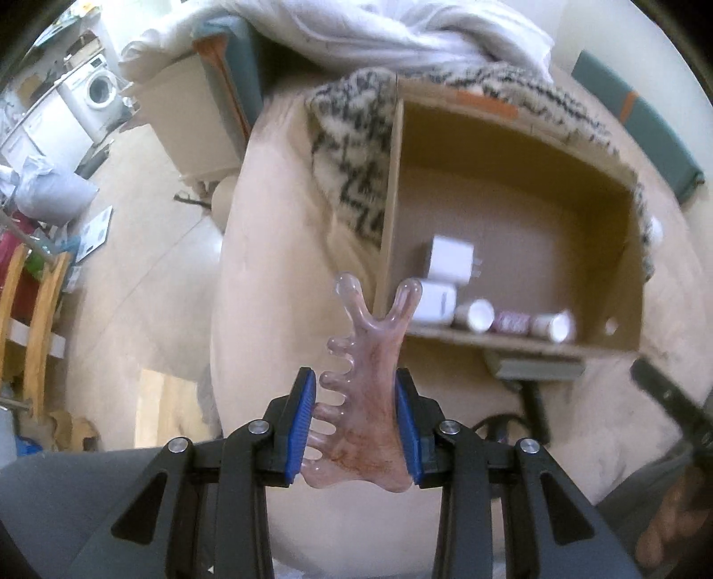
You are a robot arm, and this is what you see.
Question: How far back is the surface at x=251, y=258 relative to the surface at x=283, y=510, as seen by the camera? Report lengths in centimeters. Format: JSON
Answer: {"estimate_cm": 9.7}

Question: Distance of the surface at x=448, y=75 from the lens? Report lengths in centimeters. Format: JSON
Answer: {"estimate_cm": 32.4}

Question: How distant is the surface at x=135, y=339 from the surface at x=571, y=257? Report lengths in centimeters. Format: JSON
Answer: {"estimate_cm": 115.4}

